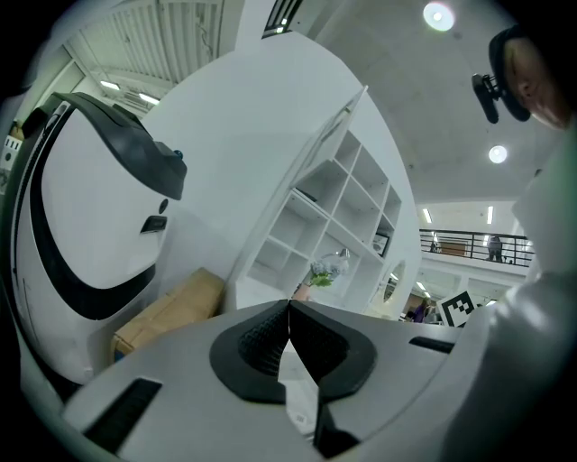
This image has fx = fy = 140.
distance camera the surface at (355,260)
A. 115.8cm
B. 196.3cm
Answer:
A.
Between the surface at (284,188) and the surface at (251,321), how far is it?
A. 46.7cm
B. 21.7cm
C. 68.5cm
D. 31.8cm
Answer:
C.
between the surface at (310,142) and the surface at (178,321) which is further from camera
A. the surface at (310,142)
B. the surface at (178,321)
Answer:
A.
